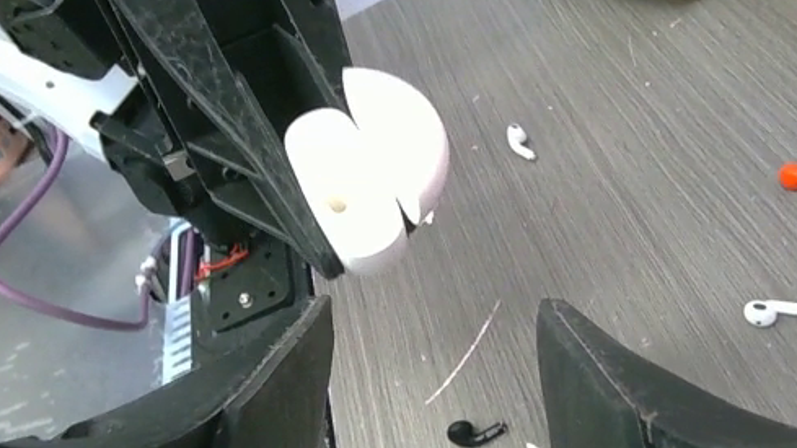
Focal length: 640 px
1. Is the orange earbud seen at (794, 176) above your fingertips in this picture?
Yes.
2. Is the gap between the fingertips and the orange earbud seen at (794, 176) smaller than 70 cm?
Yes.
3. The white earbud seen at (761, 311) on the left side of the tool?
No.
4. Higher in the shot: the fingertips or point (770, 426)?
The fingertips.
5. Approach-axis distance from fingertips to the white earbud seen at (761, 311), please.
4.0 in.
